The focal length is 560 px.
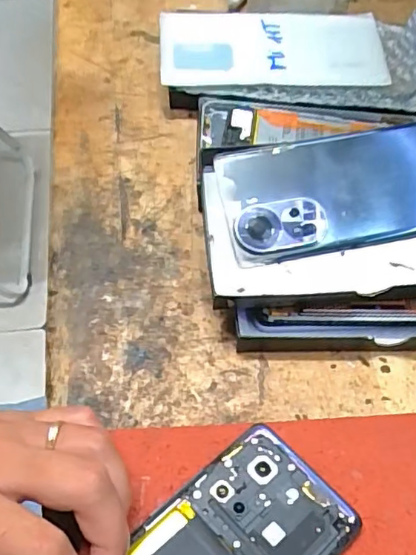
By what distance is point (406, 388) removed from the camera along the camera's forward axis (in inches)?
12.09

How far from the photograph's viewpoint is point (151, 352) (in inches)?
12.62

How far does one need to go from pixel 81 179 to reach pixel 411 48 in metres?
0.258

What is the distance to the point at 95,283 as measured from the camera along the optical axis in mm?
345

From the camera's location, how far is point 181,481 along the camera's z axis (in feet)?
0.889

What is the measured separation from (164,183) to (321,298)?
0.146 metres

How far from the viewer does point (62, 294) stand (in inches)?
13.37

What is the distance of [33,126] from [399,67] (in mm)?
1104

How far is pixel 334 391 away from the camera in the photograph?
1.005 feet

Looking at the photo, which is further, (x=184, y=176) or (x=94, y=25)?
(x=94, y=25)

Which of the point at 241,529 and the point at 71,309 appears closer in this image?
the point at 241,529

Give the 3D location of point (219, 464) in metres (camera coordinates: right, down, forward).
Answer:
(0.006, 0.093, 0.268)

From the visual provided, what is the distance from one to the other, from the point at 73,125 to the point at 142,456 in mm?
252

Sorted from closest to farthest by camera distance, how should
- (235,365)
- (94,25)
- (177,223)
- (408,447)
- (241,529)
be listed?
(241,529), (408,447), (235,365), (177,223), (94,25)

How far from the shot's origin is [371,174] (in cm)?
34.1

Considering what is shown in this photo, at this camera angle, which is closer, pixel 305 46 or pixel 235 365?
pixel 235 365

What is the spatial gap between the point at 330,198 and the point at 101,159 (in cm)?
16.4

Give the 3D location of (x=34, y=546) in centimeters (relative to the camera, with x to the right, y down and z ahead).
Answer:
(-6.6, 10.2, 20.3)

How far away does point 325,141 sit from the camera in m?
0.357

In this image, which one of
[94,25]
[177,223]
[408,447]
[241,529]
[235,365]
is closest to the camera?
[241,529]

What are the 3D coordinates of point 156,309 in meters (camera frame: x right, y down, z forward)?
(-0.031, 0.020, 0.336)

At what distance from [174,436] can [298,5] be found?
1.160 ft

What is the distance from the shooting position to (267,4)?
0.463 metres
